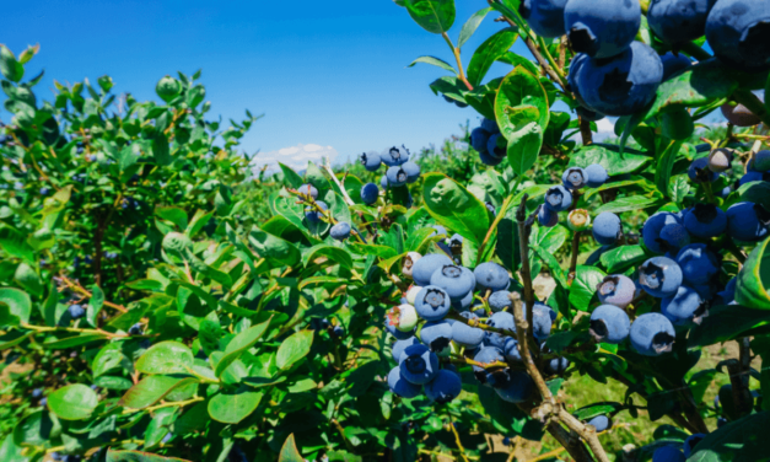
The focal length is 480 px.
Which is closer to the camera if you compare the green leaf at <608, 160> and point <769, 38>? Point <769, 38>
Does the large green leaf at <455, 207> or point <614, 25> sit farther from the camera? The large green leaf at <455, 207>
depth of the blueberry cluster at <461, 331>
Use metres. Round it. 0.22 meters
